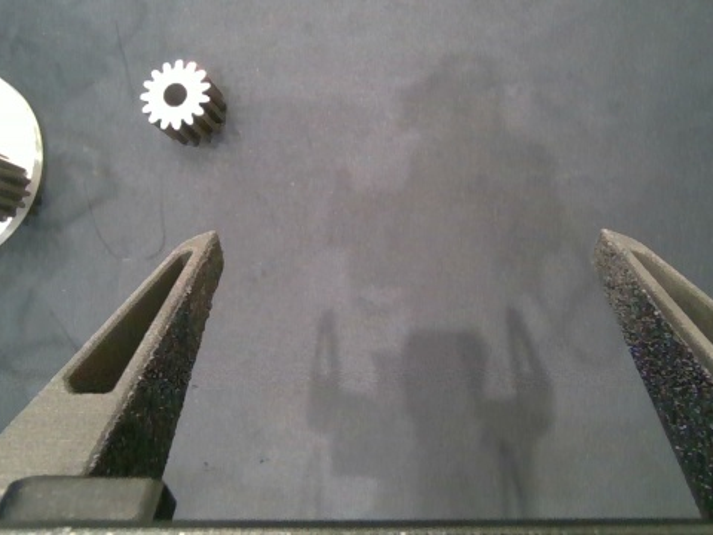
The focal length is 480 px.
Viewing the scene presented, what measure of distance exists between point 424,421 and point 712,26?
0.920ft

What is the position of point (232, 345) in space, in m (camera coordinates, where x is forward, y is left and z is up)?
(0.283, 0.073, -0.046)

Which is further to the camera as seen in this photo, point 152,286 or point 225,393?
point 225,393

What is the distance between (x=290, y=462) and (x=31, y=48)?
318 mm

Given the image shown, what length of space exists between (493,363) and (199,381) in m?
0.17

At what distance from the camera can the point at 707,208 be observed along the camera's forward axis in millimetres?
261

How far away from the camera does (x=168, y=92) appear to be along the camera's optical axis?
281 millimetres

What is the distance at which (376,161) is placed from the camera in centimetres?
28.7

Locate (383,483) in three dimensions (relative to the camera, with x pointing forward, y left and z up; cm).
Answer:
(26.4, -1.5, -11.9)

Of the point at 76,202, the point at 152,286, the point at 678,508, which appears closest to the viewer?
the point at 152,286

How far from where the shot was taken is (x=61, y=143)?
31.2cm

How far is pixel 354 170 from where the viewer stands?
288 millimetres

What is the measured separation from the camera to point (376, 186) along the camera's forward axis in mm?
285

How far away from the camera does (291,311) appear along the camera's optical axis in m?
0.28

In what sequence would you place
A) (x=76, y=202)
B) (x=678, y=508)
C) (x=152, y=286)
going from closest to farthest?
1. (x=152, y=286)
2. (x=678, y=508)
3. (x=76, y=202)

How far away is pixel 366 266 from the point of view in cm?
28.0

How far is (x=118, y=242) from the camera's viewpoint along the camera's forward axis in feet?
0.98

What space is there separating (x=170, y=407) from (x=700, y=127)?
0.31 meters

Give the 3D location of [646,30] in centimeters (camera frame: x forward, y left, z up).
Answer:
(27.8, -17.0, 13.9)

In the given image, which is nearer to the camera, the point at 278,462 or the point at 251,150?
the point at 278,462

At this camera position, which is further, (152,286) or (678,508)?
(678,508)

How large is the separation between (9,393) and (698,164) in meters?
0.43

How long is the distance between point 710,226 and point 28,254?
1.326ft
